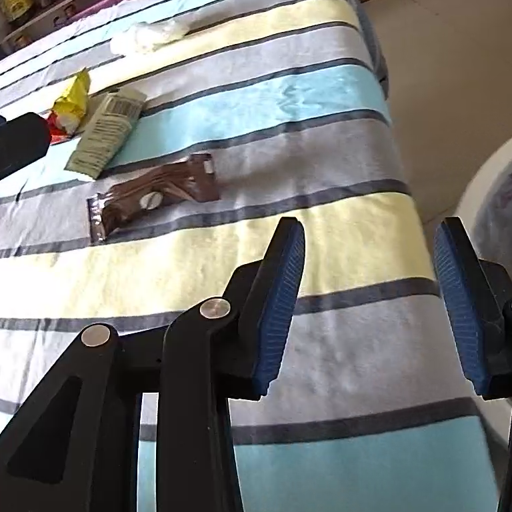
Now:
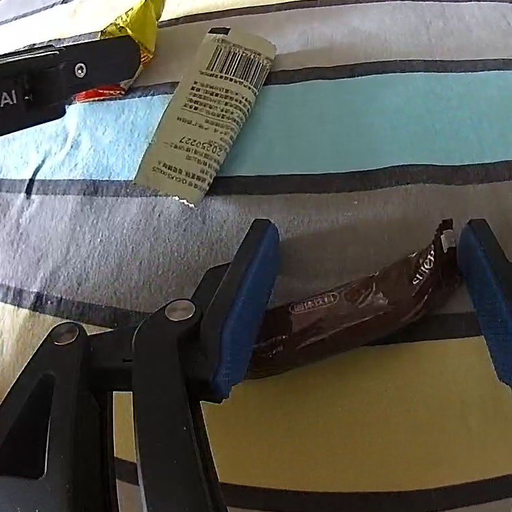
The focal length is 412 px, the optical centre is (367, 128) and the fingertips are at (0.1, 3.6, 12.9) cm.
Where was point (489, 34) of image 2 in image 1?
[272, 59]
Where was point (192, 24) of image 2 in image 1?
[108, 92]
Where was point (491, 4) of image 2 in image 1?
[282, 38]
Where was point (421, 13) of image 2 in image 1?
[233, 56]
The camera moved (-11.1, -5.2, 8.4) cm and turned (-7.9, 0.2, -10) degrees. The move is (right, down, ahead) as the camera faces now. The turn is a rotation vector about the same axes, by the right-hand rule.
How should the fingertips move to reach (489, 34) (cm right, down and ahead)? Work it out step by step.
Same point in image 1: (272, 59)
Lens distortion: small
With the camera's turn undone = (272, 59) rotated by (7.9, -0.2, 10) degrees = (286, -17)
Shift in x = 286 - 489 = -203 px
Pixels from centre = 286 - 367 = -81 px
Depth = (focal length * move right - pixels from centre * move ahead) / shift = (412 * (-11.1) - (-81) * 8.4) / (-203) = (-4573.2 - (-680.4)) / (-203) = -3892.8 / (-203) = 19.2 cm
Right of the camera ≈ 6.0 cm
Down from the camera ≈ -4.6 cm
From the fingertips = (right, down, depth) - fingertips = (6.0, -4.6, 19.2) - (0.1, 3.6, 12.9) = (5.9, -8.2, 6.3) cm
Would the fingertips close on that exact spot? no
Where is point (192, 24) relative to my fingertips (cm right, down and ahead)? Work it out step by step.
Same point in image 1: (108, 92)
Lens distortion: too large to triangulate
Depth ≈ 19.9 cm
Right of the camera ≈ -9.2 cm
Down from the camera ≈ -5.5 cm
From the fingertips = (right, down, depth) - fingertips = (-9.2, -5.5, 19.9) - (0.1, 3.6, 12.9) = (-9.3, -9.1, 7.0) cm
Would the fingertips close on that exact spot? no
